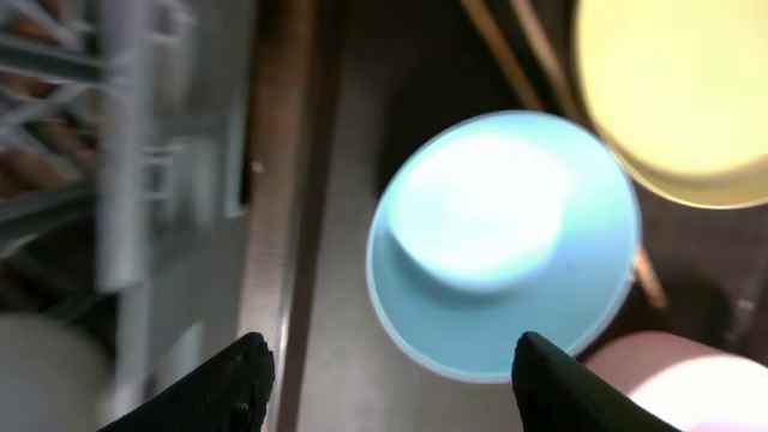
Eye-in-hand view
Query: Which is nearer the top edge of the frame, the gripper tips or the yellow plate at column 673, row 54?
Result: the yellow plate at column 673, row 54
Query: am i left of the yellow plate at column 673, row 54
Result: yes
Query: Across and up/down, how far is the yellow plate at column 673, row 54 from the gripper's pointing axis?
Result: 15.0 cm right, 5.9 cm up
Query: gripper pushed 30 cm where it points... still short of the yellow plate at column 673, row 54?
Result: no
